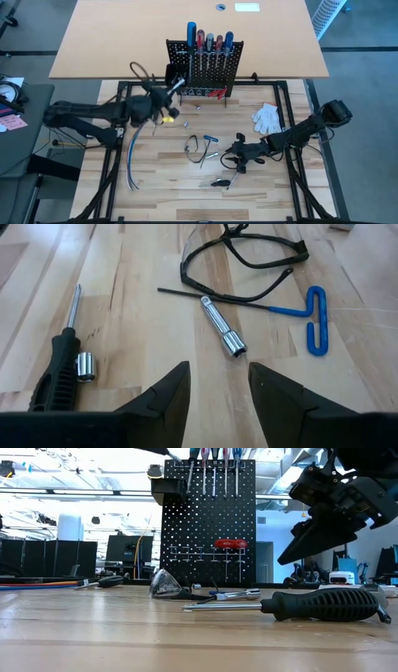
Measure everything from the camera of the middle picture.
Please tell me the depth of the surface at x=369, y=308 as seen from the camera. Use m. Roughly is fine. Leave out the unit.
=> 0.19
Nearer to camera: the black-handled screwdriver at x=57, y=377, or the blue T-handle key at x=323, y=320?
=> black-handled screwdriver
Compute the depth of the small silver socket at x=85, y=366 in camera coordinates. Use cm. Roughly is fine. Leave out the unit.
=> 16
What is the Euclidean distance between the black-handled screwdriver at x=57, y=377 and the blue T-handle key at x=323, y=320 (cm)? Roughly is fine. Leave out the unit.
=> 23
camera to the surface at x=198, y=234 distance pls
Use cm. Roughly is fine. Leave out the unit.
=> 27
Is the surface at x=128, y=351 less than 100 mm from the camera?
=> No
